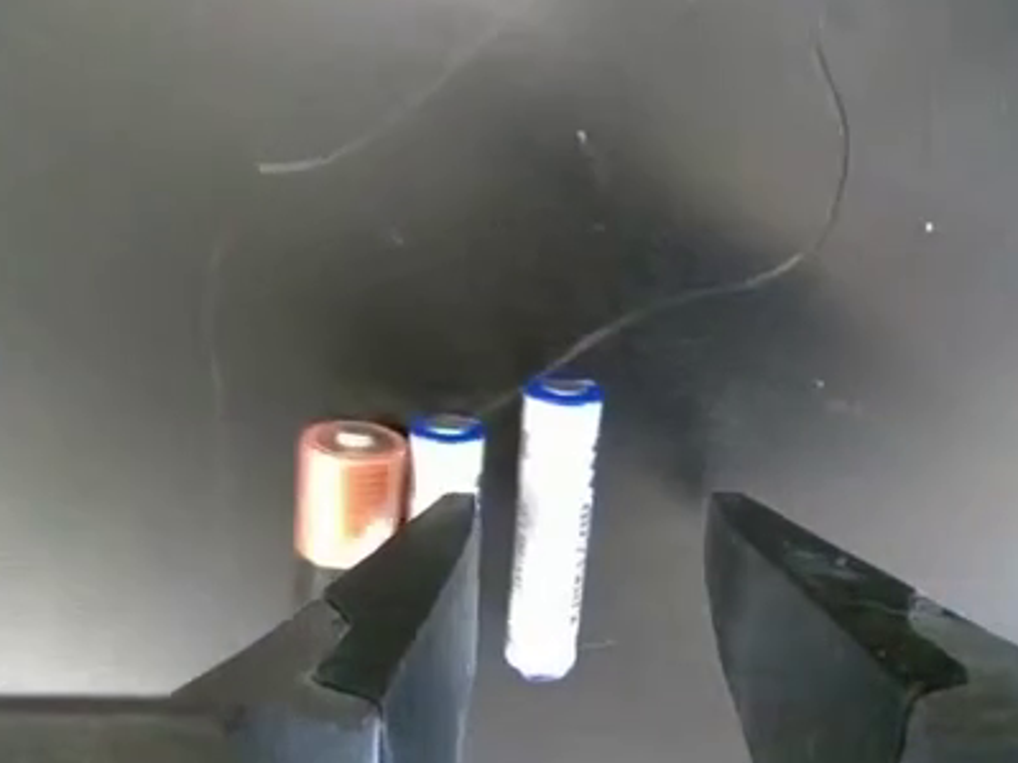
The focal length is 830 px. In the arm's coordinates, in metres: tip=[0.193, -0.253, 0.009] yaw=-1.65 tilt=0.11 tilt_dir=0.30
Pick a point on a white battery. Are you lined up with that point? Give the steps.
White battery: at (549, 532)
Spot straight below the gripper: (586, 521)
Error right in the image ≈ -0.005 m
Error up in the image ≈ -0.001 m
Image right, in the arm's axes = (cos(yaw), sin(yaw)) = (cos(-1.65), sin(-1.65)) = (-0.079, -0.997)
Image up, in the arm's axes = (-sin(yaw), cos(yaw)) = (0.997, -0.079)
Move = error right × image right + error up × image up = -0.005 × (-0.079, -0.997) + (-0.001) × (0.997, -0.079) = (-0.001, 0.005) m
Goal = tip + move = (0.193, -0.253) + (-0.001, 0.005) = (0.192, -0.248) m
Distance to move = √((-0.001)² + 0.005²) = 0.005 m
Lined up (within 0.02 m)? 0.005 < 0.02, so yes
